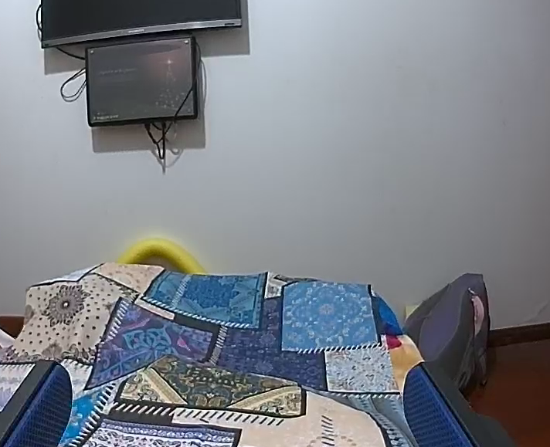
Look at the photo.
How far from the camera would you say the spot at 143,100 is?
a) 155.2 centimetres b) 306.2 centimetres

a

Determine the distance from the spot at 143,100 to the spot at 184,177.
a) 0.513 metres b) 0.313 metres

b

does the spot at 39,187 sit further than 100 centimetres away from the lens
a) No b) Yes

b

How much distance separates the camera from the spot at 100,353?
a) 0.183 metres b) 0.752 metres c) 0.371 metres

b

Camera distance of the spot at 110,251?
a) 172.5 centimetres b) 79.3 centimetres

a

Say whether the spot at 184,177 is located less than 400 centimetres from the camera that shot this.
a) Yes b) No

a

